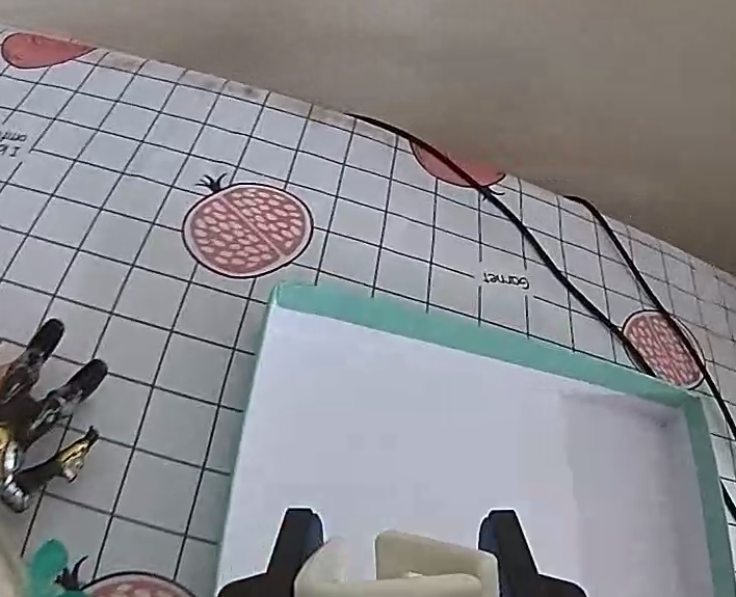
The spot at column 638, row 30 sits 37.2 cm from the camera.
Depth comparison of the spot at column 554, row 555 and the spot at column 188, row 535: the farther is the spot at column 554, row 555.
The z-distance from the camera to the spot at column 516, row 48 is 39.9 cm.
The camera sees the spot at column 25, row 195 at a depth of 27.8 cm.
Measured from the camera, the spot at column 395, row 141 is 38.3 cm away.
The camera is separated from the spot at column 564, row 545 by 25.0 cm.
